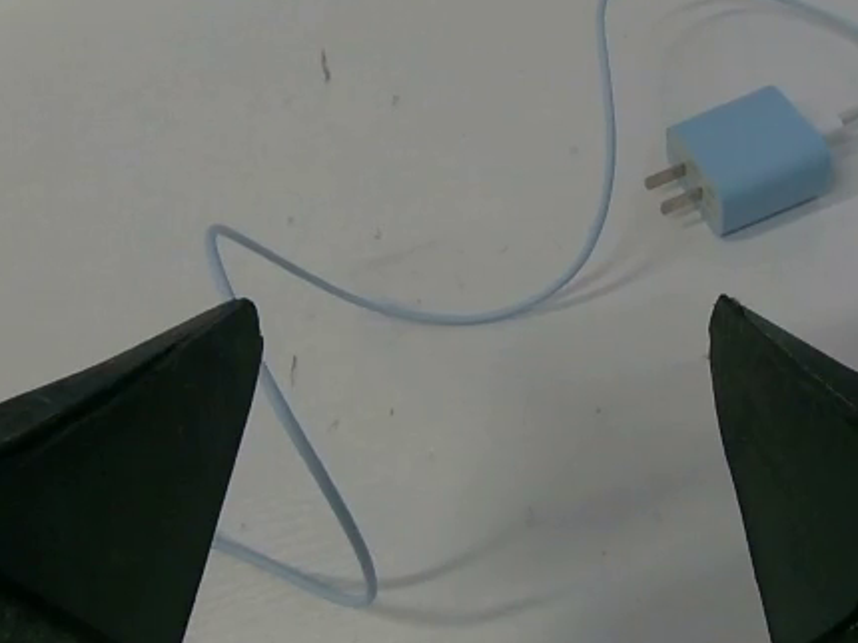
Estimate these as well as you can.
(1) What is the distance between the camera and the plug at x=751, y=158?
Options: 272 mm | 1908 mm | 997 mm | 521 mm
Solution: 272 mm
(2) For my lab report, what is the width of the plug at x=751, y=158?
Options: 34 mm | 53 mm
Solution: 53 mm
